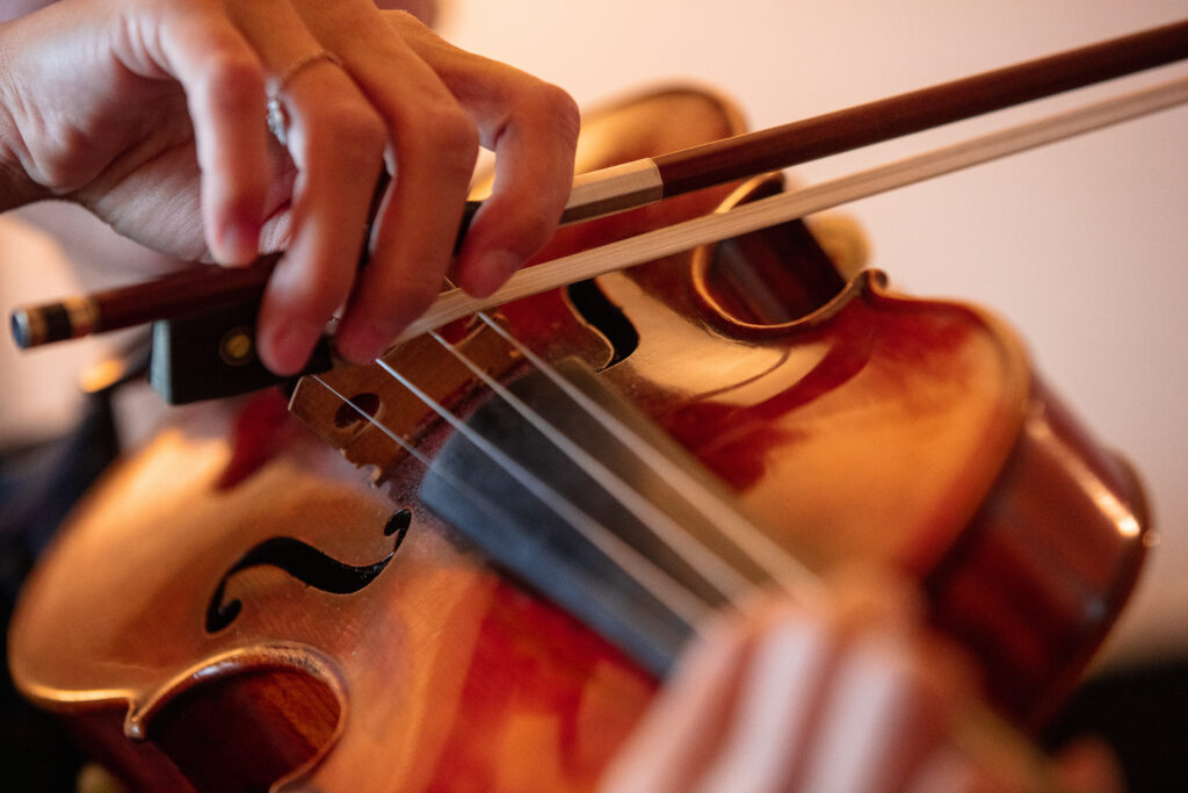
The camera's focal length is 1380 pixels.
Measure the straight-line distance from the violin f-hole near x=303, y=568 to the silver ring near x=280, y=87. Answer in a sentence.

Between the violin f-hole near x=303, y=568 and the silver ring near x=280, y=87, the distance is 9.9 cm.

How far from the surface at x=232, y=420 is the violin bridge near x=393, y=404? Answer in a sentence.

The distance separating the violin bridge near x=393, y=404 and the surface at x=232, y=420 is roughly 9.3 cm.

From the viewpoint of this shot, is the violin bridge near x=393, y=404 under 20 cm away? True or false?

False

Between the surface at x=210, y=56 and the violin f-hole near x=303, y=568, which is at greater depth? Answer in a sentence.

Comparing the violin f-hole near x=303, y=568 and the surface at x=210, y=56, the more distant object is the violin f-hole near x=303, y=568.

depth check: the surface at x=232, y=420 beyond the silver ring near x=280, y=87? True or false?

True

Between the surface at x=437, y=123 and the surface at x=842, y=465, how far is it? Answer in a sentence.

The Euclidean distance from the surface at x=842, y=465 to the surface at x=437, y=123 measures 9.6 cm.

